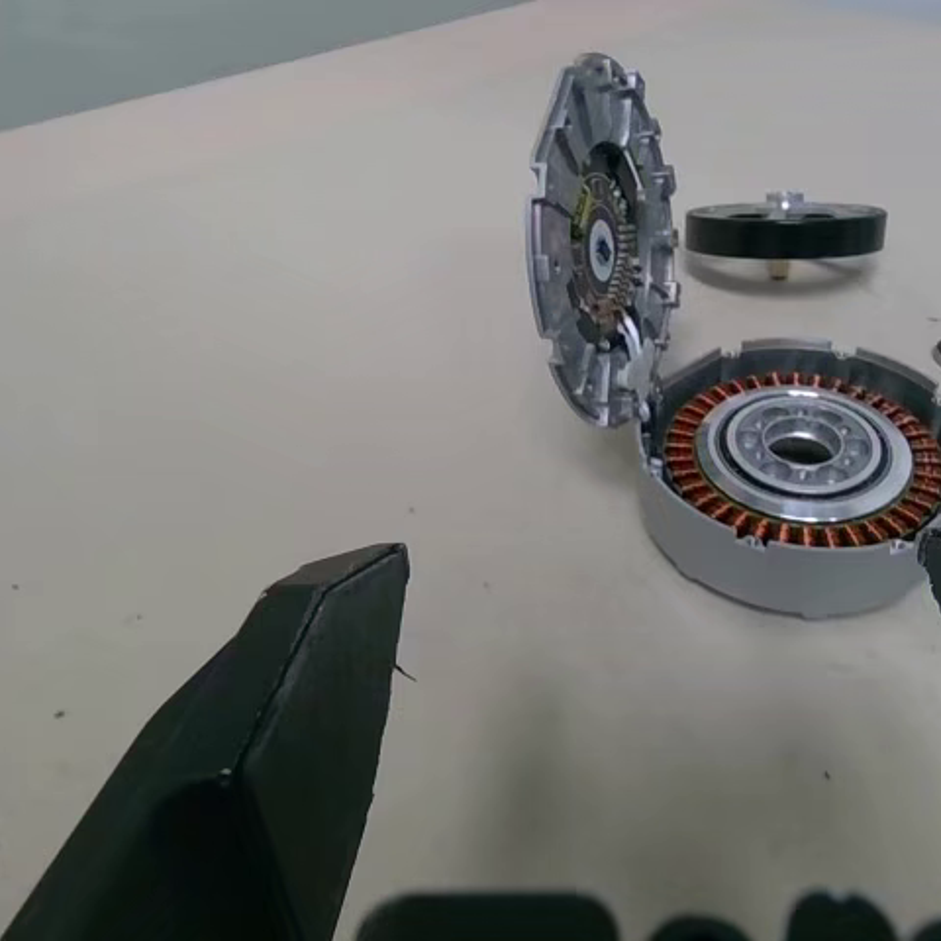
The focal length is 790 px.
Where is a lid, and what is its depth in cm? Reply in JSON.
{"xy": [600, 210], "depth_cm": 18.6}
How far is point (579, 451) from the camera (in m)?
0.223
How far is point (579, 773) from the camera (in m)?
0.151
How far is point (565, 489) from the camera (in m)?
0.212
